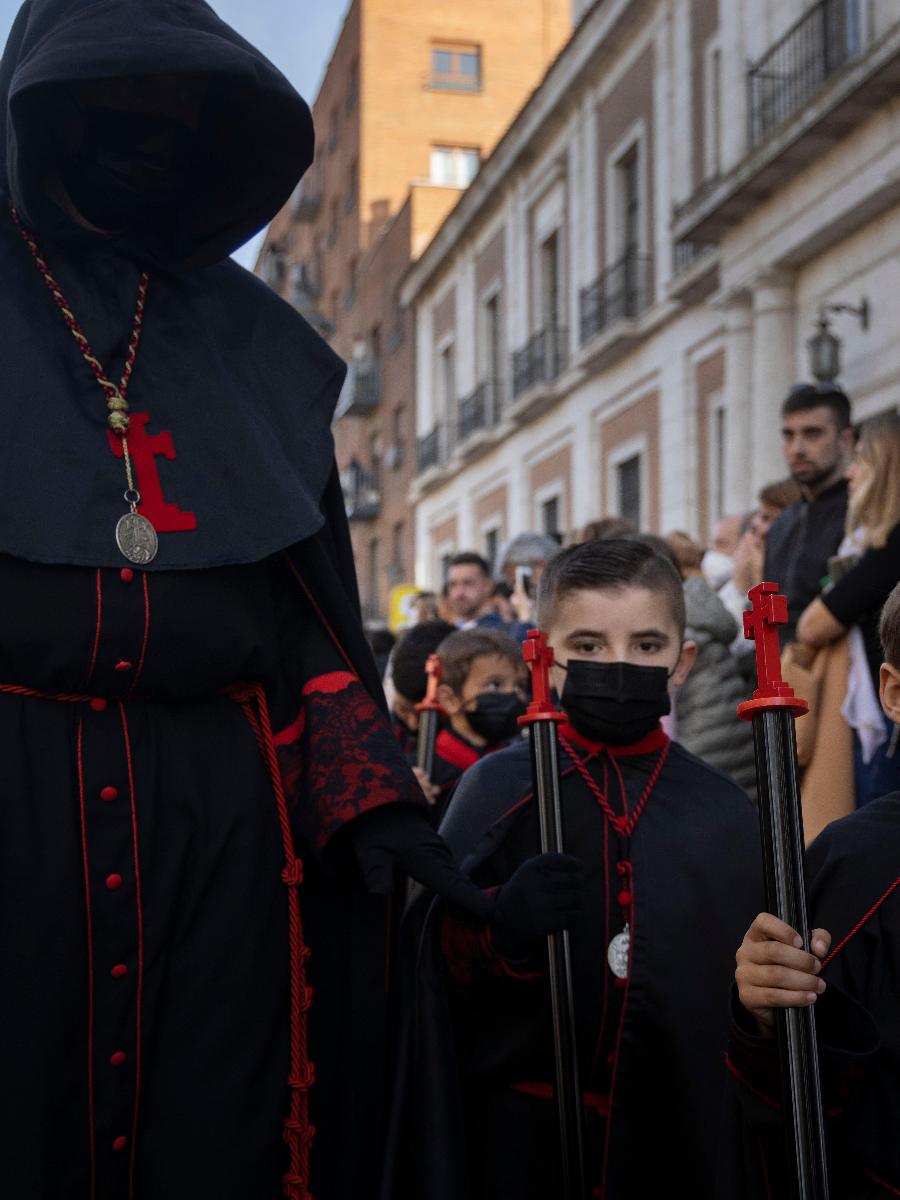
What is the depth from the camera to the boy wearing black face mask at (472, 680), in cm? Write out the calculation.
Opposite edges: (479, 628), (480, 755)
Actual size parallel to the image plane ≈ 39.4 cm
Size in pixels = √((480 − 479)² + (755 − 628)²) = 127 px
Focal length ≈ 1460 px
Depth = focal length × actual size ÷ size in pixels = 1460 × 39.4 ÷ 127 = 452.9 cm
